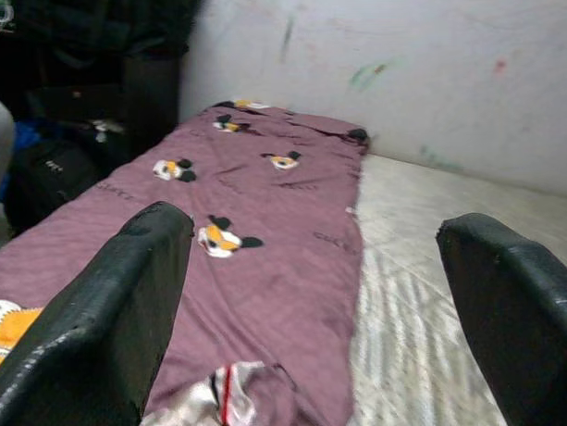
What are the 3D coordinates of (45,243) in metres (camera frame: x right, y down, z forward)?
(-0.414, 0.052, 0.659)

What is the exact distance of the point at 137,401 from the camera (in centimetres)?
7.2

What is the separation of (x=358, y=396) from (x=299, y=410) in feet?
0.392

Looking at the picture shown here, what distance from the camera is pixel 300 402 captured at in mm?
441

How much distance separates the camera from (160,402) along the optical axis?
0.399 meters

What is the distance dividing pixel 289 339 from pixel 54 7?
108.6cm

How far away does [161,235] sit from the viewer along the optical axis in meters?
0.077

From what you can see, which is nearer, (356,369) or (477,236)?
(477,236)

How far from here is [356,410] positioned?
49.2 cm

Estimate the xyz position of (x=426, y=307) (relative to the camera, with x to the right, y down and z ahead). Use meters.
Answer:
(0.263, 0.173, 0.692)

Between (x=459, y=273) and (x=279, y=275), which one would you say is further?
(x=279, y=275)

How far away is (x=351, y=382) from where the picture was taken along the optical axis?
20.82 inches

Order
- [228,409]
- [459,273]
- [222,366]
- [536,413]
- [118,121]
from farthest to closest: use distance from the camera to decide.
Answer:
1. [118,121]
2. [222,366]
3. [228,409]
4. [459,273]
5. [536,413]

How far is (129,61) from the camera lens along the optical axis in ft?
3.570

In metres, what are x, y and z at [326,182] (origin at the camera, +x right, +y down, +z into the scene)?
(0.116, -0.083, 1.031)

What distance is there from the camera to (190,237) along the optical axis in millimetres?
100

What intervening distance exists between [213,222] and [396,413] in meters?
0.479

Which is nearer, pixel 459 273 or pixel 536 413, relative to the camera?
pixel 536 413

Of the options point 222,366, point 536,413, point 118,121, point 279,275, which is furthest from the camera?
point 118,121

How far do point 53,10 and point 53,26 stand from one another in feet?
0.129

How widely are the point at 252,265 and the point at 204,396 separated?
307 millimetres

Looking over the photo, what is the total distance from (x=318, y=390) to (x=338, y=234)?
0.399 meters

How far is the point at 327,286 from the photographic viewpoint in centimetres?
66.2
